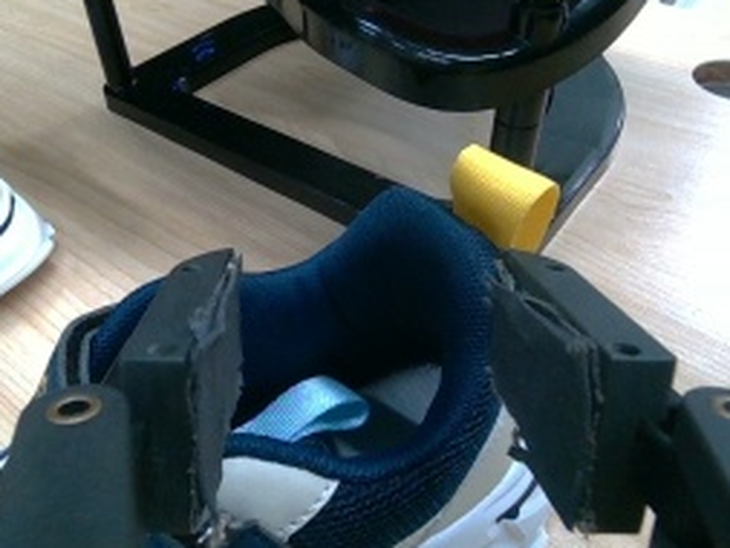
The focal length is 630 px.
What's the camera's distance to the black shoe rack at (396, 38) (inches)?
~7.9in
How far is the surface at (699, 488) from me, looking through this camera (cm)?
~6.3cm
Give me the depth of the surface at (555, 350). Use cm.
~8.1cm
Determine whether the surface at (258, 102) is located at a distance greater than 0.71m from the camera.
No
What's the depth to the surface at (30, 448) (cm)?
~5.9cm
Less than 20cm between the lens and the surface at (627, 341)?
Yes
